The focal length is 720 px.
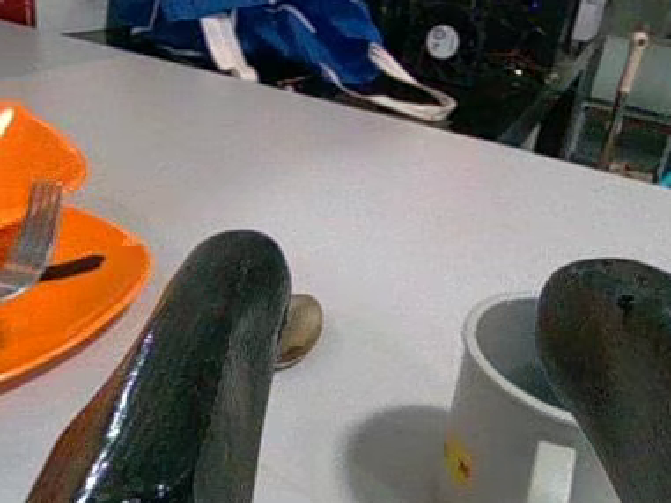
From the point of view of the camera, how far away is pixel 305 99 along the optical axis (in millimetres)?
835

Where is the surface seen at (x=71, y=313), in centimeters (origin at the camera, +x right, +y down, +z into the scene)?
(-13.8, 3.3, 38.0)

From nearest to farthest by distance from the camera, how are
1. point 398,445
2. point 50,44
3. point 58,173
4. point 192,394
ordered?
1. point 192,394
2. point 398,445
3. point 58,173
4. point 50,44

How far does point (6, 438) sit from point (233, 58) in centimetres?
72.1

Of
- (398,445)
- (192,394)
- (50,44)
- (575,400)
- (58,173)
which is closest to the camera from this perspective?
(192,394)

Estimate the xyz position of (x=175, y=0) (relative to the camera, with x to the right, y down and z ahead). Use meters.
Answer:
(-0.215, -0.338, 0.963)

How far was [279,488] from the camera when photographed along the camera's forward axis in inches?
11.51

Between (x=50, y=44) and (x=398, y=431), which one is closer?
(x=398, y=431)

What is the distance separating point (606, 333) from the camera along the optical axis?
0.269 ft

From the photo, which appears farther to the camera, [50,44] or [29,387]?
[50,44]

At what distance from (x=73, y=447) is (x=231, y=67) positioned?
35.48 inches

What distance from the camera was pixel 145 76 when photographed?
2.738 feet

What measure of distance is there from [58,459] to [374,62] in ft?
3.15

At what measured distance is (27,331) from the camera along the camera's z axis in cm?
36.7

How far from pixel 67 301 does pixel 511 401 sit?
0.26 m

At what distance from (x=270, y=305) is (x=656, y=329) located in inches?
1.94

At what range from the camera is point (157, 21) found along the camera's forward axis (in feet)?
3.30

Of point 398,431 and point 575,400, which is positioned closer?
point 575,400

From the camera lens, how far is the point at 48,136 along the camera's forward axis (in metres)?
0.44

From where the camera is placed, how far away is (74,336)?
35.1cm

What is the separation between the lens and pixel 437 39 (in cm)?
106.3

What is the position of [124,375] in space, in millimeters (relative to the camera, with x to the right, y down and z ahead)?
(-20, 12, 67)

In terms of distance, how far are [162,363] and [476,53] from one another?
1058mm
